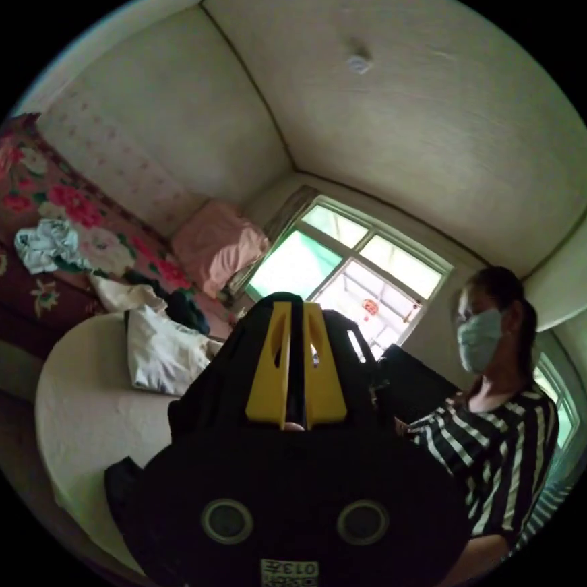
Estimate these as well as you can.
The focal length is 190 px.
* **the spot at (314,296) z distance from camera:** 2.12 m
* **the spot at (314,296) / the spot at (292,199) distance:** 1.50 m
* **the spot at (285,163) vs the spot at (399,381) depth delta:** 1.45 m
* **the spot at (292,199) depth estimate:** 2.59 m
